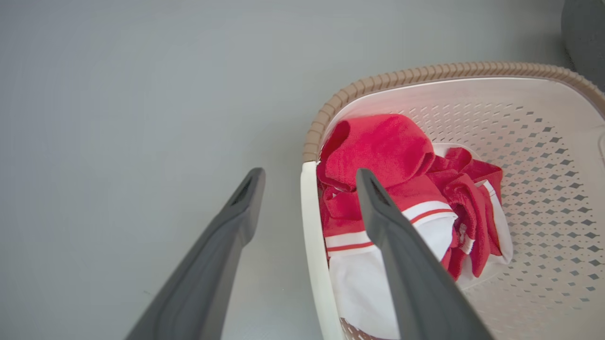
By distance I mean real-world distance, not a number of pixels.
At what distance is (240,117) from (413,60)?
0.244 m

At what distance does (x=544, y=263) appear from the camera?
0.764ft

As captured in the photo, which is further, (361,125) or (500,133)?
(500,133)

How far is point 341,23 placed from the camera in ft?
0.996

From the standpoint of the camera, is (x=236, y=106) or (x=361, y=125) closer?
(x=361, y=125)

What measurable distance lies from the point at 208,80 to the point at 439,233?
0.944 ft

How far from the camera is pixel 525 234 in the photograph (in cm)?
25.7

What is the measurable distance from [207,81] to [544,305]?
429 millimetres

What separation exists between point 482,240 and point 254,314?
24.1 centimetres

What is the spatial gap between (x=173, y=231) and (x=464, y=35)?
0.465 m

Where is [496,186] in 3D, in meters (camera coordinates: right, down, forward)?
(0.230, 0.029, 0.265)

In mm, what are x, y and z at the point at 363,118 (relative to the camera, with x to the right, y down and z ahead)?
(49, -35, 183)

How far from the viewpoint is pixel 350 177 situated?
0.178 m

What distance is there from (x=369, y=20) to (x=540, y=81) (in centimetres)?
20.6

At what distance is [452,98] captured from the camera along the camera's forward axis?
7.99 inches

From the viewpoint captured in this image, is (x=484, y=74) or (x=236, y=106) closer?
(x=484, y=74)

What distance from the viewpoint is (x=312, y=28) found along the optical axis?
298mm

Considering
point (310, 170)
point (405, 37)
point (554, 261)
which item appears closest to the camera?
point (310, 170)

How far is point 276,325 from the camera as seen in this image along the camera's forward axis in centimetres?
23.7

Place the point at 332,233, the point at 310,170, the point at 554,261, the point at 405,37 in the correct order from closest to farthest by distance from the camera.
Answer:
the point at 310,170
the point at 332,233
the point at 554,261
the point at 405,37

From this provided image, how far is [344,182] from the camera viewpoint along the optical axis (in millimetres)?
179

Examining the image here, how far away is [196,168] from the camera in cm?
26.5

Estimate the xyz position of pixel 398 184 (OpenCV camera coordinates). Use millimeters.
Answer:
(76, 18, 181)
